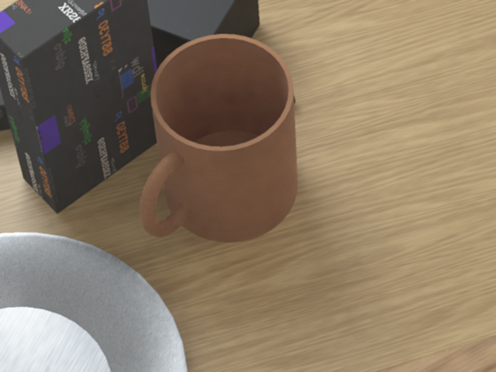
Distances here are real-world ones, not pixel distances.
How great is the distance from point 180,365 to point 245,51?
0.199 metres

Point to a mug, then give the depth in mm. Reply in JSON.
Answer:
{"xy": [222, 111], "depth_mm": 1310}

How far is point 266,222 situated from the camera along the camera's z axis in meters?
1.279

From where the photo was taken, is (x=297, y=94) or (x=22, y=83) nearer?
(x=22, y=83)

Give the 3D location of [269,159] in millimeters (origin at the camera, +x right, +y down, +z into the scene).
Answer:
(13, -16, 1223)

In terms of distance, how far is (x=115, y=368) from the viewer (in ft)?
4.051

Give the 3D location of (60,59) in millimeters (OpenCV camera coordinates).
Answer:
(-111, -75, 1189)

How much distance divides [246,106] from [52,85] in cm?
15.4

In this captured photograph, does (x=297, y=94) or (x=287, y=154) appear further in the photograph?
(x=297, y=94)

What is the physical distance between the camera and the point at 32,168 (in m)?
1.286

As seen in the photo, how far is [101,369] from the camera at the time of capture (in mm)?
1236

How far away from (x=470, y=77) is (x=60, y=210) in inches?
11.37

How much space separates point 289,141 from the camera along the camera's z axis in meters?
1.236

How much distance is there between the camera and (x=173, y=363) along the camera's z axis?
1.222 metres

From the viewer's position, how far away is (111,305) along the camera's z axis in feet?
4.107

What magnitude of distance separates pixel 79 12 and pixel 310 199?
216mm

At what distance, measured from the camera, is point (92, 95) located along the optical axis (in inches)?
48.75
